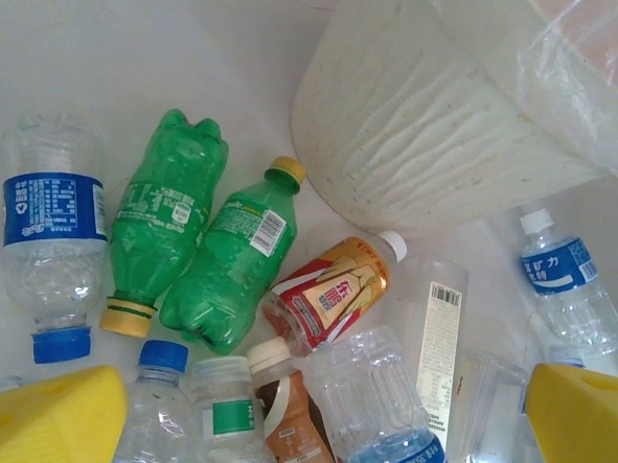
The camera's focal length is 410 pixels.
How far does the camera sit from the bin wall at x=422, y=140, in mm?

262 mm

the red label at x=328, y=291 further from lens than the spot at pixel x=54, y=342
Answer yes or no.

Yes

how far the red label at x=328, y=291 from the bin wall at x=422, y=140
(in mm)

123 mm

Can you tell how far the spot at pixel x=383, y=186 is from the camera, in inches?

12.7 in

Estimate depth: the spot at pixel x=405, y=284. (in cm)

35.1 cm

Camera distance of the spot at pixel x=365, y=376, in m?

0.251 m

